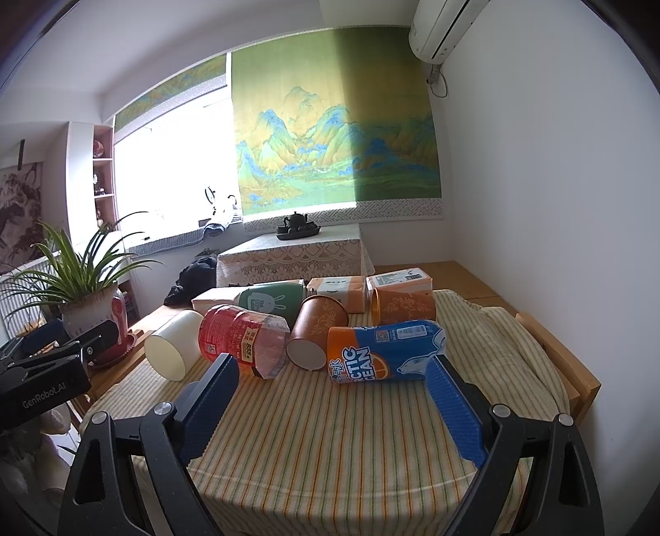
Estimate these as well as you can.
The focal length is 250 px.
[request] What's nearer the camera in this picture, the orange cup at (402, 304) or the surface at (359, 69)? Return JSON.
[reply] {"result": "orange cup at (402, 304)"}
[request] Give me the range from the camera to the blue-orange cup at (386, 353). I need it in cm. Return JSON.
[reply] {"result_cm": 24.9}
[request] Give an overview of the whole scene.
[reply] Two dark gripper fingers with blue pads reach toward a table where cups, a bottle and boxes lie grouped together. Behind it are a bright window, a blind painted with blue mountains, and a small table with a dark teapot on it. A leafy potted plant stands on the left and a plain white wall is on the right.
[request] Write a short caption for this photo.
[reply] Robot grippers facing a cluttered table
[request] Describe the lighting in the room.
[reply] Daylight, with an overexposed window
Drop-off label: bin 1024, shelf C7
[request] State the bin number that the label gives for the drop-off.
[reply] The drop-off is bin 1024.
